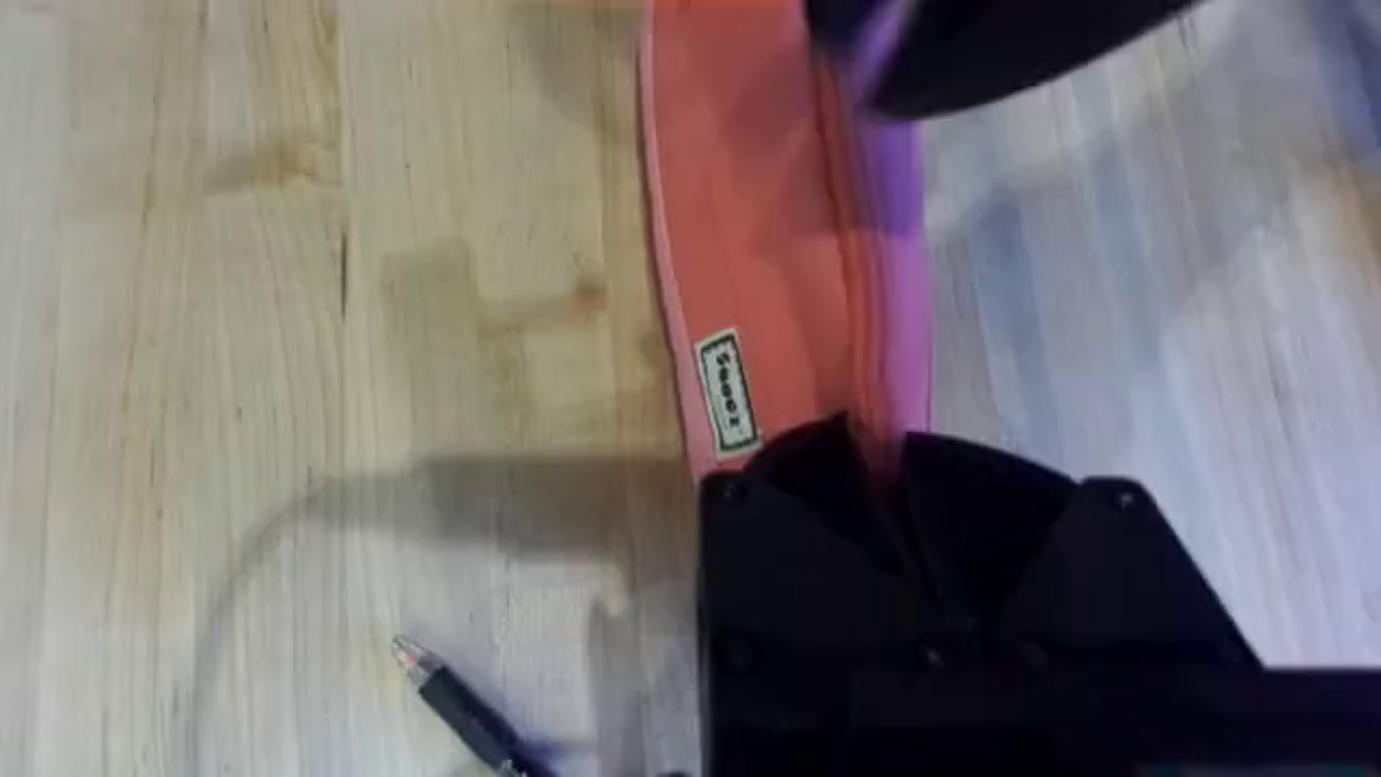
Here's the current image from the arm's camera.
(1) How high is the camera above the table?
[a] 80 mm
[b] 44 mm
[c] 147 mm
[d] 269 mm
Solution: [d] 269 mm
